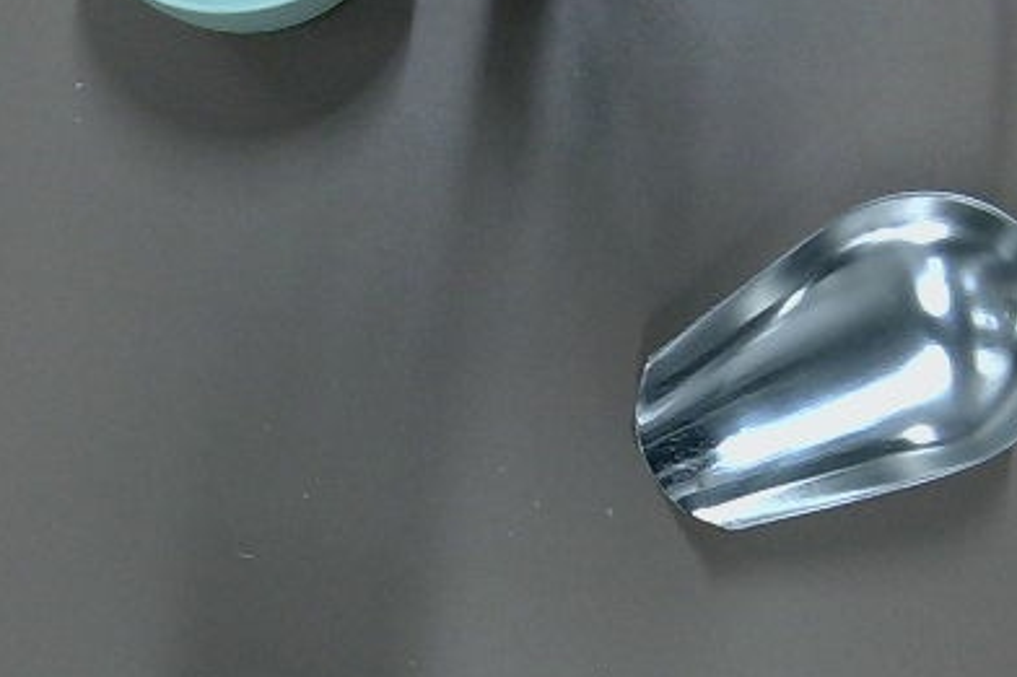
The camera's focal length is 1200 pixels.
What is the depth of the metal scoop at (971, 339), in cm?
40.9
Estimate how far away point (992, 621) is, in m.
0.435
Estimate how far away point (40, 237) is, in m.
0.470
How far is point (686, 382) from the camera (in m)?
0.431
